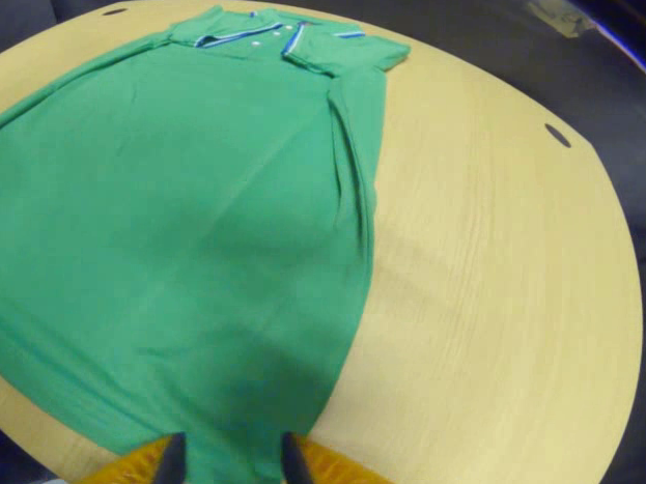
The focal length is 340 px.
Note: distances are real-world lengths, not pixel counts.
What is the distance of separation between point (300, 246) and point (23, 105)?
30.1 centimetres

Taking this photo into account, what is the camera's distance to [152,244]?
14.7 cm

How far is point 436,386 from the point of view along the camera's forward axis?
0.140 meters

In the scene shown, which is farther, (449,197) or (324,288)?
(449,197)

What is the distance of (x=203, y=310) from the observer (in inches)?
5.30

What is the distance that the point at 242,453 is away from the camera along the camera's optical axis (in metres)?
0.106

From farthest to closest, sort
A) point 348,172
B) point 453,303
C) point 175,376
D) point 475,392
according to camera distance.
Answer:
point 348,172, point 453,303, point 475,392, point 175,376

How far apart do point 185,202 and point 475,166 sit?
0.742 feet

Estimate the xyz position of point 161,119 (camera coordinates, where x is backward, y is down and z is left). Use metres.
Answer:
(-0.205, -0.106, 0.107)

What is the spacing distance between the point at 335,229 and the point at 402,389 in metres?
0.096

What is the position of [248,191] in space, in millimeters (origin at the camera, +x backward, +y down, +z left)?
(-179, -32, 40)

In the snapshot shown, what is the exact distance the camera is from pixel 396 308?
0.158 m

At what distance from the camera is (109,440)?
95 mm

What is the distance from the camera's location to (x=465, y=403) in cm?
13.9

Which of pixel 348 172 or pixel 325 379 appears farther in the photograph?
pixel 348 172

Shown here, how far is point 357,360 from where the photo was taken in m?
0.139

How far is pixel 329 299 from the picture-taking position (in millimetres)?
152

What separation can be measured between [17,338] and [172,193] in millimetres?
122

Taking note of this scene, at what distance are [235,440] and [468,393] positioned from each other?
116 millimetres

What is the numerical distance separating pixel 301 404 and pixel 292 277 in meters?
0.066

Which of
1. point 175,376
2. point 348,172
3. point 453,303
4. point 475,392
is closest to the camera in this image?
point 175,376

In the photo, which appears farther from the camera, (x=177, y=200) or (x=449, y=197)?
(x=449, y=197)

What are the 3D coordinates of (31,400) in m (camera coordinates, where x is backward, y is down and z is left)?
(-0.091, 0.079, 0.130)
